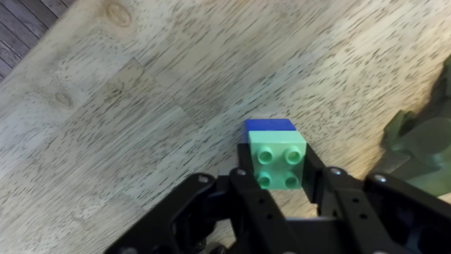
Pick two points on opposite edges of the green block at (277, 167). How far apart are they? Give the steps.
True size ≈ 3.5 cm
Edges: (277, 131), (277, 189)
Size in pixels = 189 − 131 = 58 px
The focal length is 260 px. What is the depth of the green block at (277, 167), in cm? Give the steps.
Depth = focal length × true size ÷ size in pixels = 260 × 3.5 ÷ 58 = 15.7 cm
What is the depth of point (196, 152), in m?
0.187
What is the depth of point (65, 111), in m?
0.171
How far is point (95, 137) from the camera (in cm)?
17.9
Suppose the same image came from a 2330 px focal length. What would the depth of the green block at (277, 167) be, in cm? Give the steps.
Depth = focal length × true size ÷ size in pixels = 2330 × 3.5 ÷ 58 = 140.6 cm
